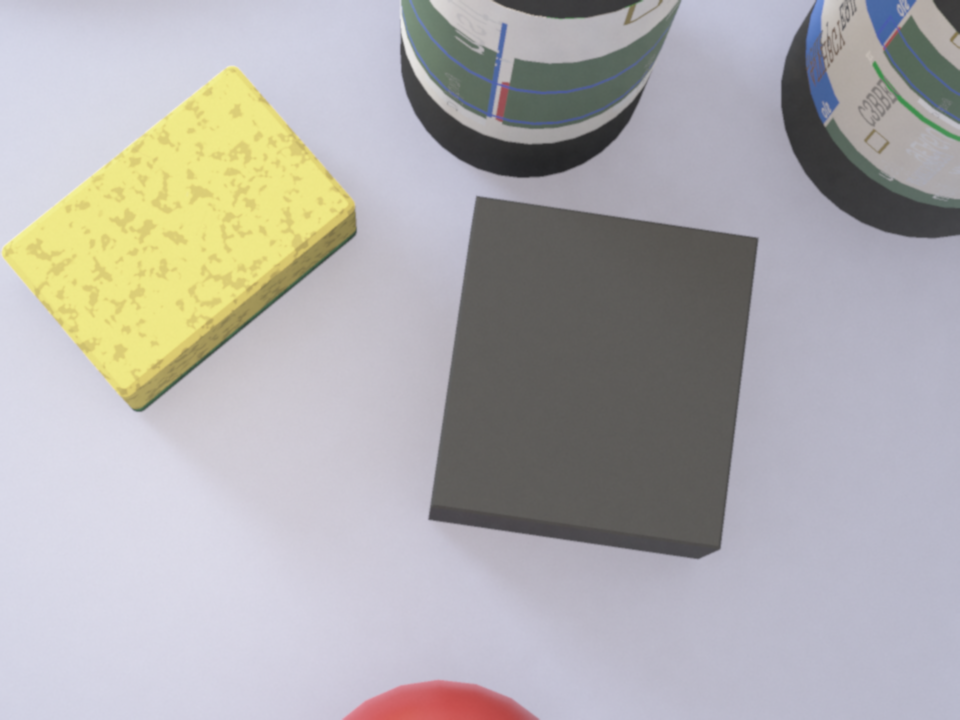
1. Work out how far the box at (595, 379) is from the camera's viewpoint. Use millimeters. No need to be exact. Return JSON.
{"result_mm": 575}
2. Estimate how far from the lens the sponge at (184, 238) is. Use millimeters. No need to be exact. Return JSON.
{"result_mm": 585}
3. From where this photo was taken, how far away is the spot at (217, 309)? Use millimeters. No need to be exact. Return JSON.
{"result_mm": 582}
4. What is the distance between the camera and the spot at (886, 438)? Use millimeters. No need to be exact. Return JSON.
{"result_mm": 620}
